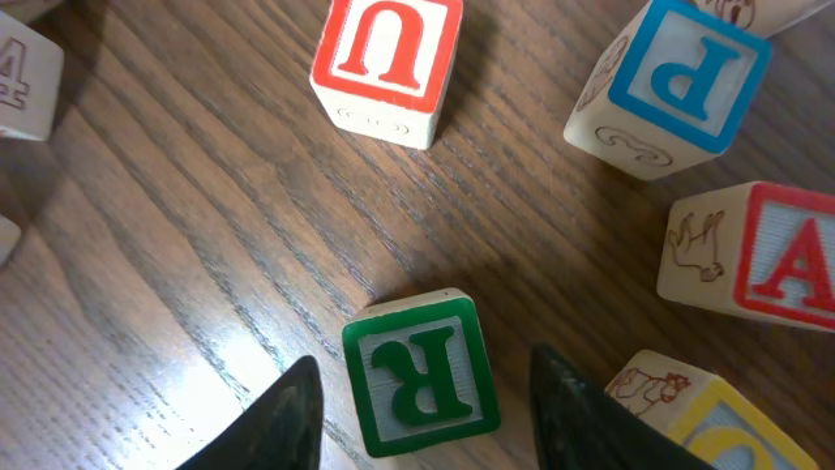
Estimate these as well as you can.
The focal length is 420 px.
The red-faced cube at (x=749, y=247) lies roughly 81mm from the fingertips.
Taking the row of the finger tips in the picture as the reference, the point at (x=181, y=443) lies below it.
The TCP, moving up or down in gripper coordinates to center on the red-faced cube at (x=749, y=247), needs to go 30mm up.
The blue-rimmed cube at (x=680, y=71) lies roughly 94mm from the fingertips.
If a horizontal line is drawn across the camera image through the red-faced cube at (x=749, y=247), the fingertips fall below it.
